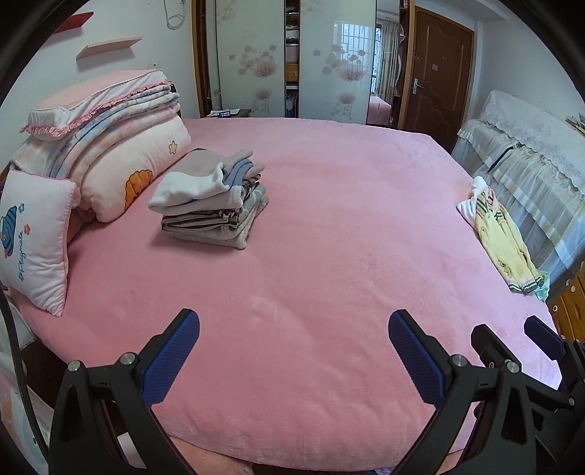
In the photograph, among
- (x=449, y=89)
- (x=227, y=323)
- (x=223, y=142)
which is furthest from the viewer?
(x=449, y=89)

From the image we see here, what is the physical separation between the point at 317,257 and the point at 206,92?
2405 millimetres

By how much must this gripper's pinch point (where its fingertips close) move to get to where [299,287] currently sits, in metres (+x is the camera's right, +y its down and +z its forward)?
(0.017, 0.043, 0.317)

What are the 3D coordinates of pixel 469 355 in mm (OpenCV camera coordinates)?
(361, 218, 309)

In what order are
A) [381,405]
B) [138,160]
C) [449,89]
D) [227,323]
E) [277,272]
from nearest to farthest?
[381,405]
[227,323]
[277,272]
[138,160]
[449,89]

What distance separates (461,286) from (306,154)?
31.17 inches

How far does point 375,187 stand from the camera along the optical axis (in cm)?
72.7

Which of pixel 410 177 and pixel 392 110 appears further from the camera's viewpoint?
pixel 392 110

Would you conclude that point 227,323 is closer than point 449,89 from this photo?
Yes

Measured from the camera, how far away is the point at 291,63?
64.28 inches

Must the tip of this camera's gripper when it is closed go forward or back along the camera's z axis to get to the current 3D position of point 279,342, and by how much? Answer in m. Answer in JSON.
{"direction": "forward", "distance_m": 0.233}

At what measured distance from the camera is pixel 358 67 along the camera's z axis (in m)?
1.528

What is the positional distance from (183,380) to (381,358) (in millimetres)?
344

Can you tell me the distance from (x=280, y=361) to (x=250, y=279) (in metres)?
0.185

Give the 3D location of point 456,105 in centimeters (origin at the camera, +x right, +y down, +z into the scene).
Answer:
(216.9, -187.9, 189.8)

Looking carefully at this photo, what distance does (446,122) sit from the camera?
6.935 ft

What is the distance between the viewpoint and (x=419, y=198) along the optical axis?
68.7 cm

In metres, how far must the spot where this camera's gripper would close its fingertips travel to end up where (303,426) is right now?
0.272

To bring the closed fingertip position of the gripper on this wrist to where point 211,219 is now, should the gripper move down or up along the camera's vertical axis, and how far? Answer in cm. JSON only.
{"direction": "up", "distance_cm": 9.7}

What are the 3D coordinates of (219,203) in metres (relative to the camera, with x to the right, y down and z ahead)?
(-0.148, -0.092, 0.443)

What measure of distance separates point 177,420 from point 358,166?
0.975m

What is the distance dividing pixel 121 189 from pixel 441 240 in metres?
1.025

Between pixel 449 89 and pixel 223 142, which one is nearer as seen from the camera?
pixel 223 142

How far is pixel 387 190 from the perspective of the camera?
0.713 m

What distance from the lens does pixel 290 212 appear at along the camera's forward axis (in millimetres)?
624

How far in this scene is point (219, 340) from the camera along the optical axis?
36.1cm

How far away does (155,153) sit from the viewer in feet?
2.358
